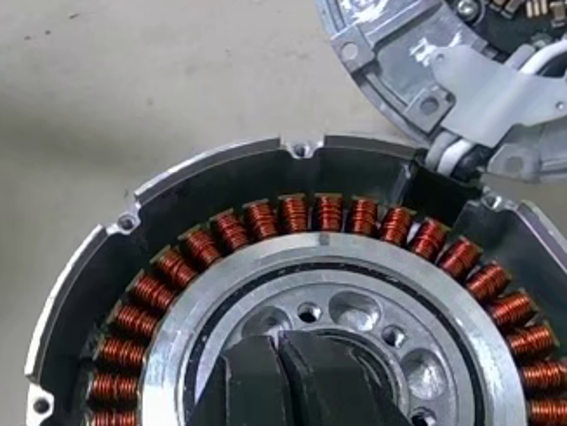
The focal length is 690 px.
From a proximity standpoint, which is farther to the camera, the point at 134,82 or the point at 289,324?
the point at 134,82

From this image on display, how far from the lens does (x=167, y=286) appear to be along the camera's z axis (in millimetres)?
115

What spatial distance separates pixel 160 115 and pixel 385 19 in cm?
5.7

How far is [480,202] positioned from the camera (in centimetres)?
12.2

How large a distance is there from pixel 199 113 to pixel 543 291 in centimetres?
8.2

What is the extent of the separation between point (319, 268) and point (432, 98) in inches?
1.40

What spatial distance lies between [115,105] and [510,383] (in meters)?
0.103

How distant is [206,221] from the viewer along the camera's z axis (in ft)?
0.410

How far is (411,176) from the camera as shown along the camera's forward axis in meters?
0.124

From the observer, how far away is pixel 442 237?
12.3cm

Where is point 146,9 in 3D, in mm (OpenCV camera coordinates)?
(-34, -51, 175)

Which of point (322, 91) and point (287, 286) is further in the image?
point (322, 91)

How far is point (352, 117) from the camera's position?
0.159 m

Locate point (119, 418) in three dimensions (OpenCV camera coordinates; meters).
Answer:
(-0.026, 0.033, 0.104)

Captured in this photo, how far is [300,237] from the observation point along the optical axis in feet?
0.375

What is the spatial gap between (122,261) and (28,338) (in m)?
0.030

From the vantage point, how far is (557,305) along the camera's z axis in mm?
116

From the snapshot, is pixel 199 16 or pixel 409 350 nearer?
pixel 409 350

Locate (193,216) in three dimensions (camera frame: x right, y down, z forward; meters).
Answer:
(-0.016, 0.001, 0.125)

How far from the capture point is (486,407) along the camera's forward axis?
10.7 cm
